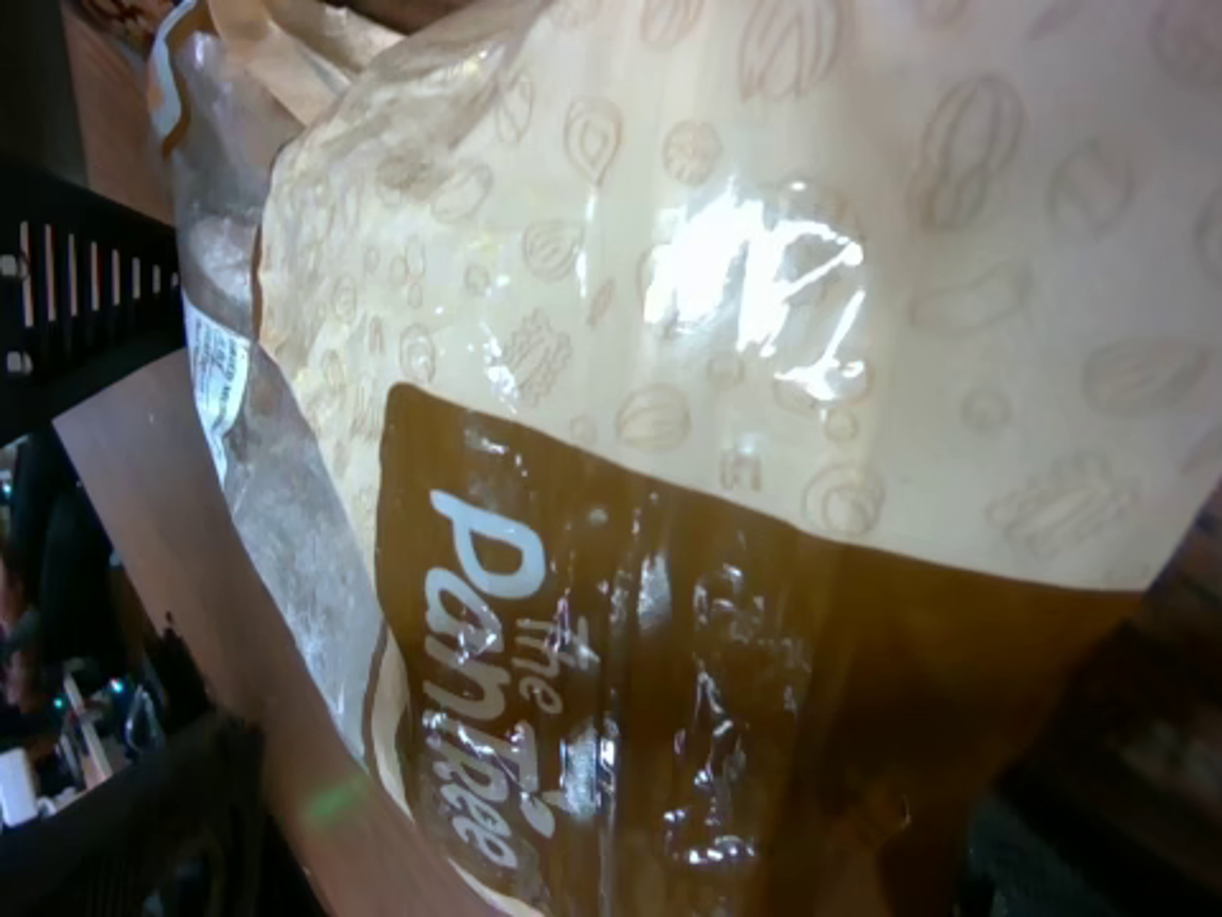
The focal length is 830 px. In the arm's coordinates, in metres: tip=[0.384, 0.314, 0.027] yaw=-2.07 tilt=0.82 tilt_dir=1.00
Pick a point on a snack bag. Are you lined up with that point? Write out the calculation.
Snack bag: at (759, 306)
Where the gripper would land, going straight down: (602, 758)
Offset right in the image ≈ 0.012 m
Offset up in the image ≈ 0.052 m
Image right, in the arm's axes = (cos(yaw), sin(yaw)) = (cos(-2.07), sin(-2.07)) = (-0.479, -0.878)
Image up, in the arm's axes = (-sin(yaw), cos(yaw)) = (0.878, -0.479)
Move = offset right · image right + offset up · image up = 0.012 · (-0.479, -0.878) + 0.052 · (0.878, -0.479) = (0.040, -0.035) m
New position = tip + move = (0.384, 0.314) + (0.040, -0.035) = (0.424, 0.279) m
Distance to move = √(0.040² + (-0.035)²) = 0.053 m
Lined up (within 0.02 m)? 0.053 ≥ 0.02, so no
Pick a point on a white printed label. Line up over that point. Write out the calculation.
White printed label: at (207, 329)
Where the gripper would land, going straight down: (602, 758)
Offset right in the image ≈ -0.097 m
Offset up in the image ≈ 0.034 m
Image right, in the arm's axes = (cos(yaw), sin(yaw)) = (cos(-2.07), sin(-2.07)) = (-0.479, -0.878)
Image up, in the arm's axes = (-sin(yaw), cos(yaw)) = (0.878, -0.479)
Move = offset right · image right + offset up · image up = -0.097 · (-0.479, -0.878) + 0.034 · (0.878, -0.479) = (0.076, 0.069) m
New position = tip + move = (0.384, 0.314) + (0.076, 0.069) = (0.460, 0.383) m
Distance to move = √(0.076² + 0.069²) = 0.103 m
Lined up already (within 0.02 m)? 0.103 ≥ 0.02, so no
